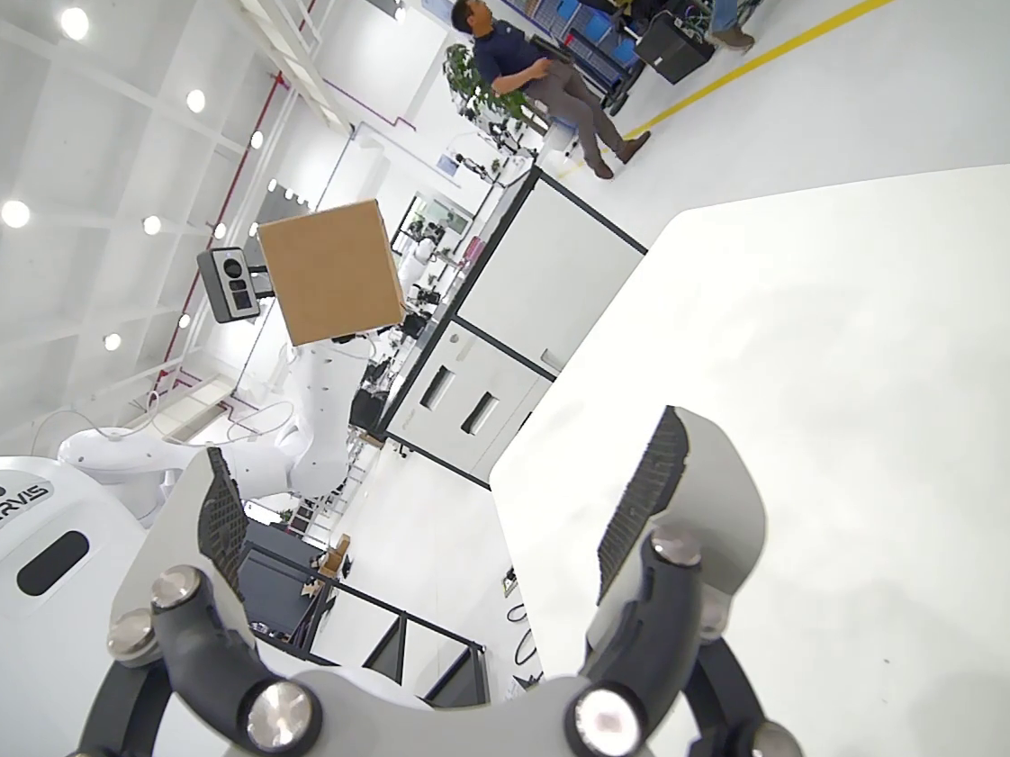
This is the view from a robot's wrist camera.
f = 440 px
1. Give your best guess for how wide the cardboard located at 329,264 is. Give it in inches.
approximately 3.3 inches
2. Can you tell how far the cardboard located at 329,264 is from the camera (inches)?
approximately 11.7 inches
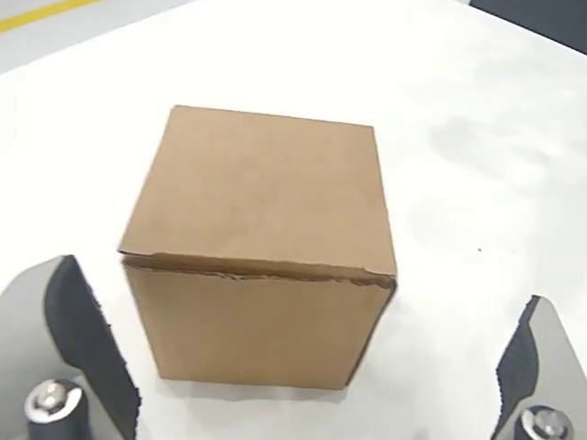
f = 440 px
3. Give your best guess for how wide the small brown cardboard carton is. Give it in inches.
approximately 3.2 inches
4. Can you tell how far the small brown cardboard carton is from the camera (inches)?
approximately 5.1 inches
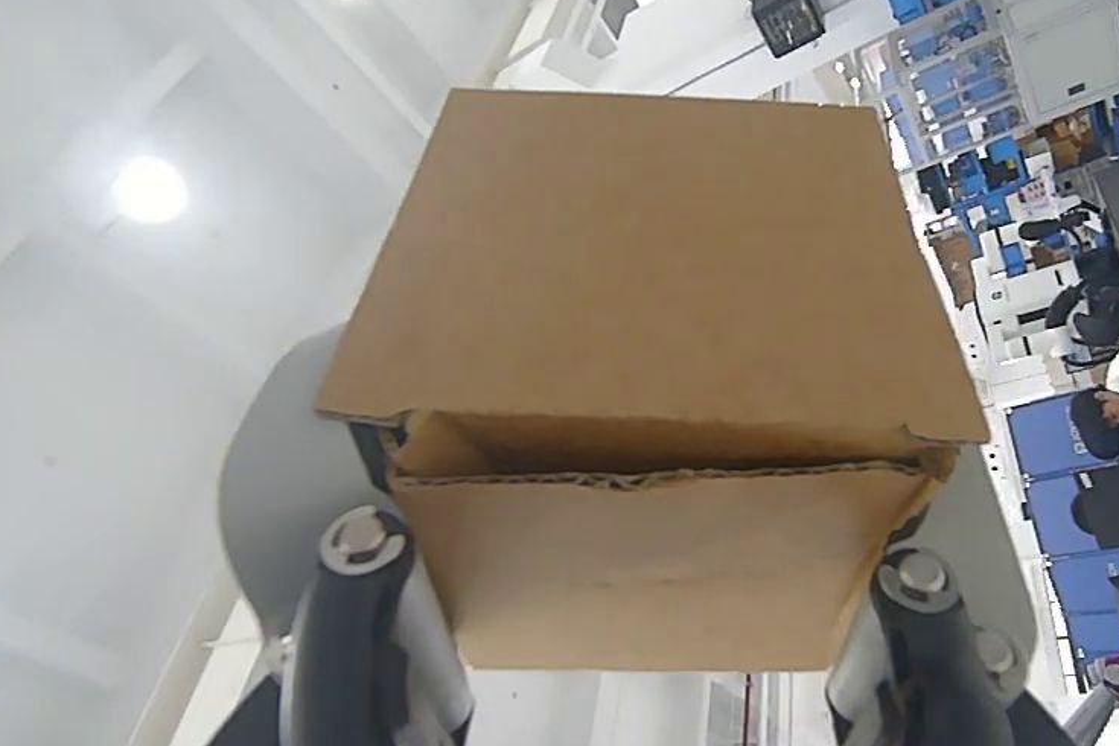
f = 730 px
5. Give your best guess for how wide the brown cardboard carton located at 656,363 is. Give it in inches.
approximately 3.4 inches
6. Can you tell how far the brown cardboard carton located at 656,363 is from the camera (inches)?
approximately 3.9 inches
